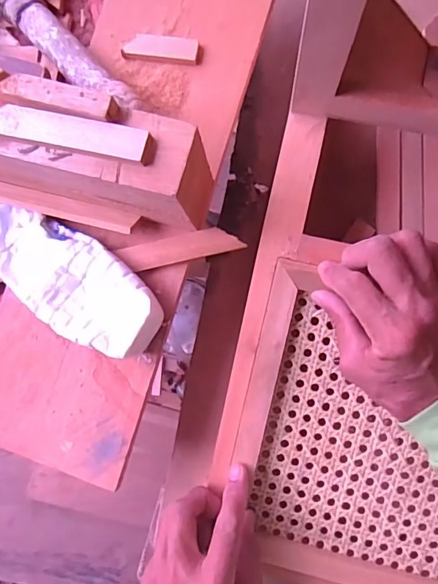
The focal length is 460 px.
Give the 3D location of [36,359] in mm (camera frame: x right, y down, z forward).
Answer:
(-156, 58, 393)

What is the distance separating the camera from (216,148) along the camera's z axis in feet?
1.296

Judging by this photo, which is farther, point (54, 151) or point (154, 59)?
point (154, 59)

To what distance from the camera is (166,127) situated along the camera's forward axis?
11.69 inches

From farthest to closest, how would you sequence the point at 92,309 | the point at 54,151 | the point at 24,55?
the point at 24,55 → the point at 92,309 → the point at 54,151

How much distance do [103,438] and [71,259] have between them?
0.490 feet

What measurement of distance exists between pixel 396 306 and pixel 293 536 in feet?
0.786

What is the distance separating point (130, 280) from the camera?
1.188 feet

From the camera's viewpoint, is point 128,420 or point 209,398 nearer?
point 128,420

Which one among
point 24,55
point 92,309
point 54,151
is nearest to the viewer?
point 54,151

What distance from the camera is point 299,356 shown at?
39.2 cm

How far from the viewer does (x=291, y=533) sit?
0.413 metres

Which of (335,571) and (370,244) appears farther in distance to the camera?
(335,571)

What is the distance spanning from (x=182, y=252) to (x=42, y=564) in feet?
3.690

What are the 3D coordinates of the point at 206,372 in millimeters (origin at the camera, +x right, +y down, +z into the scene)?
(-12, 82, 466)

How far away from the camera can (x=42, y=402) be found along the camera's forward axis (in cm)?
38.9

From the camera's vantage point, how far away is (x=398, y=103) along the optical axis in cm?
34.1

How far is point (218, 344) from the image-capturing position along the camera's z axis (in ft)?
1.539

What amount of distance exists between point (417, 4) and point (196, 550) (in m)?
0.561

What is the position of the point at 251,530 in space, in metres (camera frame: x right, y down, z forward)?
(0.028, 0.206, 0.395)

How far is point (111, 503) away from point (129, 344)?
3.210 ft

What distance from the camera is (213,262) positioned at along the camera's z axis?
0.467 m

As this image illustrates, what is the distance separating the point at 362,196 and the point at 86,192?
0.271 meters
